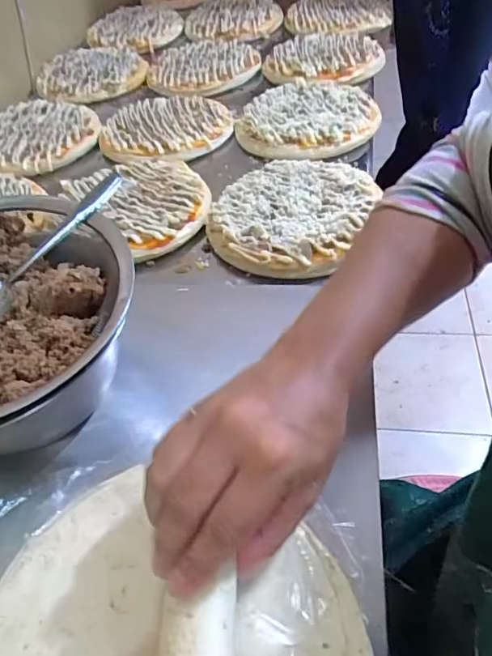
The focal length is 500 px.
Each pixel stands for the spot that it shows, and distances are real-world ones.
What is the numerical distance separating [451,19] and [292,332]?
99.5 cm

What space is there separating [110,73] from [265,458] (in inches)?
34.97

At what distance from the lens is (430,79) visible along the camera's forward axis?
107.3 centimetres

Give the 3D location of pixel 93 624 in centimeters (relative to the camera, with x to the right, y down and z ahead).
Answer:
(-7.5, 14.6, 24.5)

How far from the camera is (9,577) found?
26.6 centimetres

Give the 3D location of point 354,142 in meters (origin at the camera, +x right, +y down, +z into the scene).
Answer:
(0.144, -0.245, 0.663)

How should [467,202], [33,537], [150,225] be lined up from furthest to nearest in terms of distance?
[150,225] > [467,202] > [33,537]

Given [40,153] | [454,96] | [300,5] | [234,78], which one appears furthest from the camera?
[454,96]

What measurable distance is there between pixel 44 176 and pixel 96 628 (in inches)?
24.55

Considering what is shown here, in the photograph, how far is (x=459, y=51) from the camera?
1037mm

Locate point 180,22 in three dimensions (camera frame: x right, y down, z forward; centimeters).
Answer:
(-13.1, -61.5, 100.5)

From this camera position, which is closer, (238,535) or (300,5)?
(238,535)

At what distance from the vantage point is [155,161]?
2.211 ft

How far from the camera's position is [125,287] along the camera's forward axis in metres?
0.348

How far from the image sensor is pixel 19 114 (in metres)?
0.790

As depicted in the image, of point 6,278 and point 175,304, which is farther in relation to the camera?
point 175,304

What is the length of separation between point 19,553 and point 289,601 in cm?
14.9

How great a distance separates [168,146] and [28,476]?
47.7 centimetres

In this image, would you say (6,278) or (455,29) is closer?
(6,278)

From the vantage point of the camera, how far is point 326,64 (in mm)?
786

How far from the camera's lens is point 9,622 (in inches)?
9.83

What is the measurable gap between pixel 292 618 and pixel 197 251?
39.8 cm

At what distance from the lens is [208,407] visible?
0.240 meters
